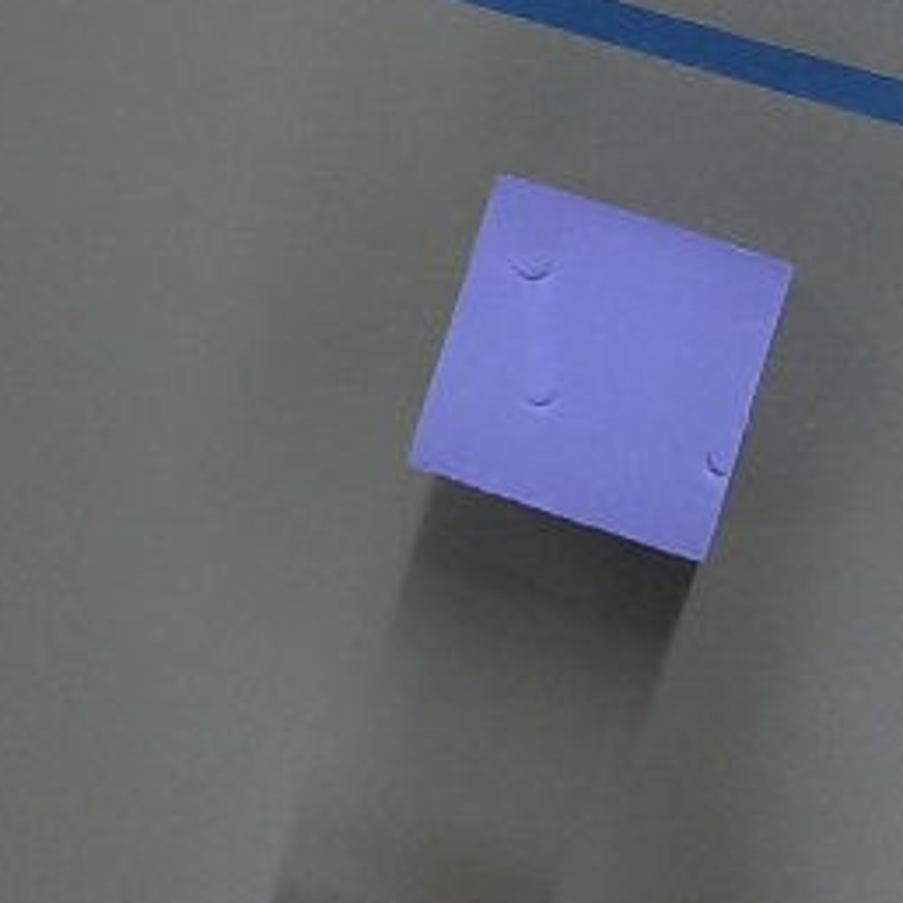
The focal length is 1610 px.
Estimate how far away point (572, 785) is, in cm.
37.2
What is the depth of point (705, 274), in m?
0.32
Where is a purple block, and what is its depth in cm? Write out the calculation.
Location: (610, 334)
Opposite edges: (453, 320), (747, 413)
Size in the image = √((747 − 453)² + (413 − 320)²) = 308 px
Physical size ≈ 6.0 cm
Distance from the camera = focal length × physical size ÷ size in the image = 1610 × 6.0 ÷ 308 = 31.4 cm
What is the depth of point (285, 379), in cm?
38.5
